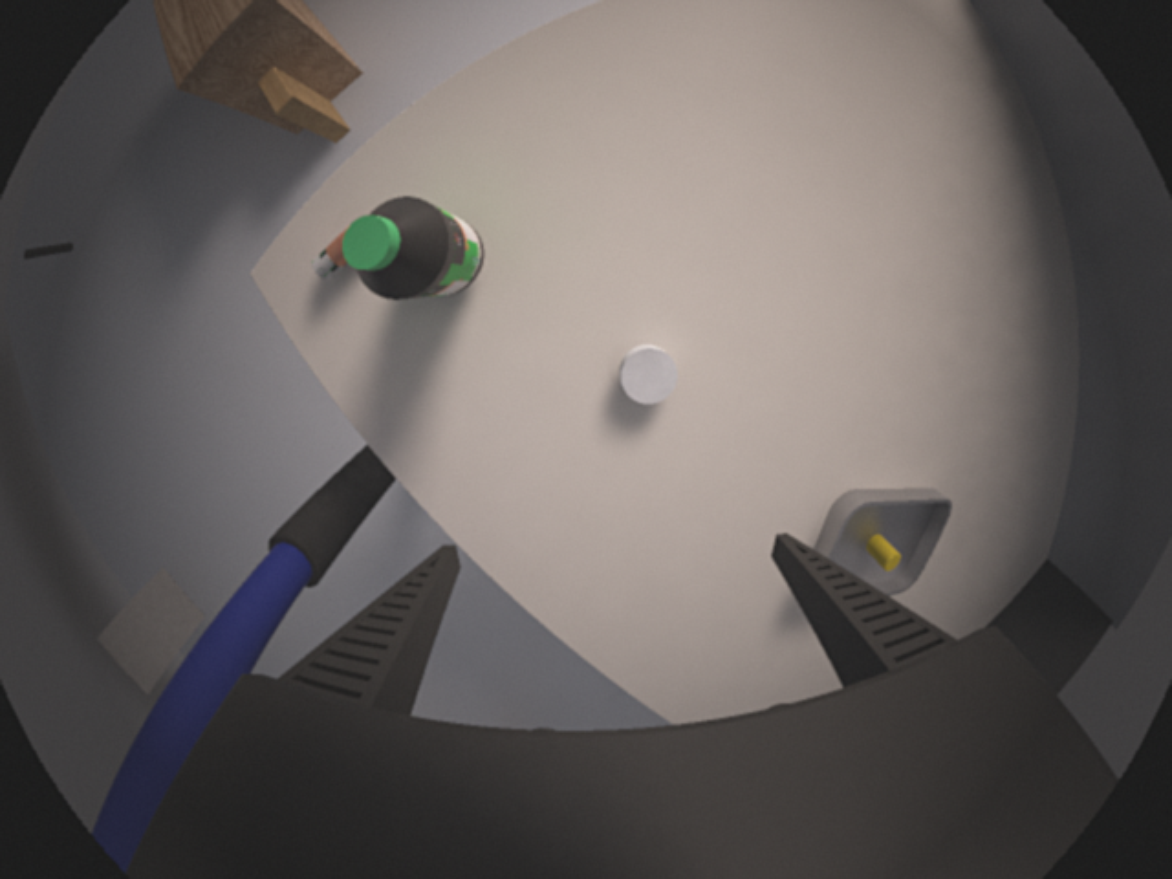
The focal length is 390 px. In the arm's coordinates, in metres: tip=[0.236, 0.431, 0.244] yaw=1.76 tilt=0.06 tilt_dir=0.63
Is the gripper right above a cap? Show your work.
Cap: at (647, 374)
Where the gripper would land: (588, 375)
Error right in the image ≈ 0.050 m
Error up in the image ≈ 0.005 m
Image right, in the arm's axes = (cos(yaw), sin(yaw)) = (cos(1.76), sin(1.76)) = (-0.188, 0.982)
Image up, in the arm's axes = (-sin(yaw), cos(yaw)) = (-0.982, -0.188)
Move = error right * image right + error up * image up = 0.050 * (-0.188, 0.982) + 0.005 * (-0.982, -0.188) = (-0.014, 0.048) m
Goal = tip + move = (0.236, 0.431) + (-0.014, 0.048) = (0.222, 0.479) m
Length of the move = sqrt((-0.014)^2 + 0.048^2) = 0.050 m
Lined up (within 0.02 m)? 0.050 >= 0.02, so no
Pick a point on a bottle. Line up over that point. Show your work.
Bottle: at (412, 249)
Where the gripper would land: (588, 375)
Error right in the image ≈ -0.103 m
Error up in the image ≈ 0.107 m
Image right, in the arm's axes = (cos(yaw), sin(yaw)) = (cos(1.76), sin(1.76)) = (-0.188, 0.982)
Image up, in the arm's axes = (-sin(yaw), cos(yaw)) = (-0.982, -0.188)
Move = error right * image right + error up * image up = -0.103 * (-0.188, 0.982) + 0.107 * (-0.982, -0.188) = (-0.086, -0.121) m
Goal = tip + move = (0.236, 0.431) + (-0.086, -0.121) = (0.150, 0.310) m
Length of the move = sqrt((-0.086)^2 + (-0.121)^2) = 0.148 m
Already lined up (within 0.02 m)? 0.148 >= 0.02, so no
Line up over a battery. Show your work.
Battery: at (330, 259)
Where the gripper would land: (588, 375)
Error right in the image ≈ -0.225 m
Error up in the image ≈ 0.127 m
Image right, in the arm's axes = (cos(yaw), sin(yaw)) = (cos(1.76), sin(1.76)) = (-0.188, 0.982)
Image up, in the arm's axes = (-sin(yaw), cos(yaw)) = (-0.982, -0.188)
Move = error right * image right + error up * image up = -0.225 * (-0.188, 0.982) + 0.127 * (-0.982, -0.188) = (-0.082, -0.245) m
Goal = tip + move = (0.236, 0.431) + (-0.082, -0.245) = (0.154, 0.186) m
Length of the move = sqrt((-0.082)^2 + (-0.245)^2) = 0.258 m
Already lined up (within 0.02 m)? 0.258 >= 0.02, so no
